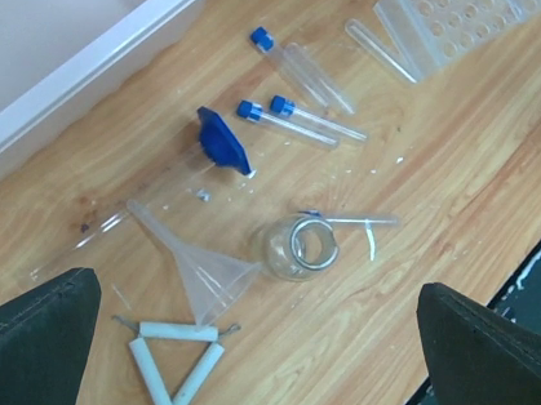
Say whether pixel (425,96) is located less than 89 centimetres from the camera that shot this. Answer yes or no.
yes
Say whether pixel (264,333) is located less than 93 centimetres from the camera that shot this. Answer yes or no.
yes
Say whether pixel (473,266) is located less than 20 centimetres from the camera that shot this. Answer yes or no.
no
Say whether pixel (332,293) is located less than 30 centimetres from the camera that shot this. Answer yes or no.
no
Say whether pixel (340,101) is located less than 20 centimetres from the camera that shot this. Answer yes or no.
no
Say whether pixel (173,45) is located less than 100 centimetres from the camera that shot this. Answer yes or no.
yes
